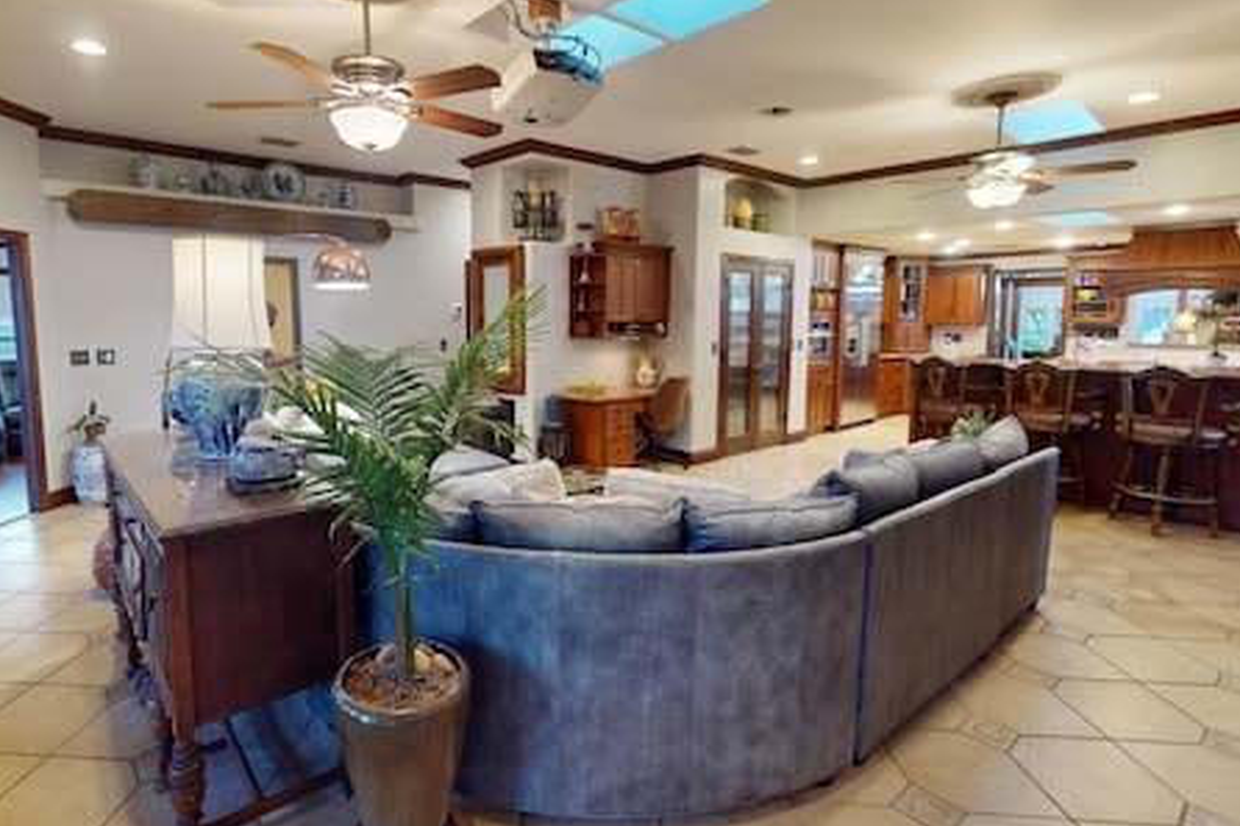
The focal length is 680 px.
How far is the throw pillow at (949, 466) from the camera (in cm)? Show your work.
Edges: (918, 473), (982, 452)
Real size: about 25.8 cm
Size in pixels = sqrt((982 - 918)^2 + (473 - 452)^2) = 67 px
Distance = focal length * real size / size in pixels = 680 * 25.8 / 67 = 261.9 cm
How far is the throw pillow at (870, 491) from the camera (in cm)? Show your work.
Edges: (813, 489), (919, 489)
Real size: about 35.5 cm
Size in pixels = 919 - 813 = 106 px
Distance = focal length * real size / size in pixels = 680 * 35.5 / 106 = 227.7 cm
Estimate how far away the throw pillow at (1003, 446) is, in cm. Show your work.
Edges: (981, 453), (1025, 431)
Real size: about 21.9 cm
Size in pixels = sqrt((1025 - 981)^2 + (453 - 431)^2) = 49 px
Distance = focal length * real size / size in pixels = 680 * 21.9 / 49 = 303.9 cm
